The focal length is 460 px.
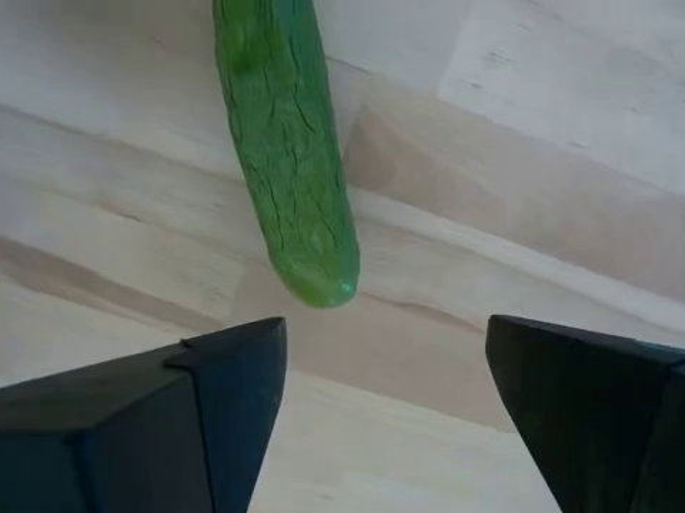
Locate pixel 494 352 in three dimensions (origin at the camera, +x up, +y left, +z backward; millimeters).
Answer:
(-21, -34, -102)

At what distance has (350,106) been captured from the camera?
19.8cm

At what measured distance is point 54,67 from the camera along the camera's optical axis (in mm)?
187

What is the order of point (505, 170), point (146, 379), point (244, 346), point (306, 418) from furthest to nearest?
point (306, 418) > point (505, 170) > point (244, 346) > point (146, 379)

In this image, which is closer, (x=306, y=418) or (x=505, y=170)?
(x=505, y=170)

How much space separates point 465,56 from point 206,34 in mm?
108

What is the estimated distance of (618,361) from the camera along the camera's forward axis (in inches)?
2.59

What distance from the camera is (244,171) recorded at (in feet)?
0.57

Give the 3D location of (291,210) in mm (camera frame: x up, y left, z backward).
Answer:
(17, 19, -170)

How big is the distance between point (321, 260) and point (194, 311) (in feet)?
0.26

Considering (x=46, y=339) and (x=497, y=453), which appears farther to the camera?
(x=497, y=453)

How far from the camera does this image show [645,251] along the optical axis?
0.732 ft

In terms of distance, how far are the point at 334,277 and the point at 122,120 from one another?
0.367 ft

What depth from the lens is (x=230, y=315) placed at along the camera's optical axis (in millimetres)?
218

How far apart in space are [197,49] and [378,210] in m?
0.10

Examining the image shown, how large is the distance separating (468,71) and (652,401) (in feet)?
0.55

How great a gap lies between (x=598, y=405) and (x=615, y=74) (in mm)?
184

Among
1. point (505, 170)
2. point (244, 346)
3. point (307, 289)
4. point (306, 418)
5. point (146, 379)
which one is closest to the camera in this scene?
point (146, 379)

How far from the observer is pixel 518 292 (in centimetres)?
22.5

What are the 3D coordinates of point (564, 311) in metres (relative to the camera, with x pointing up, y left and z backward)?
(-0.027, -0.110, -0.229)

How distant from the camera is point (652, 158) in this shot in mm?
212

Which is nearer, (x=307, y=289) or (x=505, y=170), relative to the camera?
(x=307, y=289)

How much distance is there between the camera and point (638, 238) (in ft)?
0.73
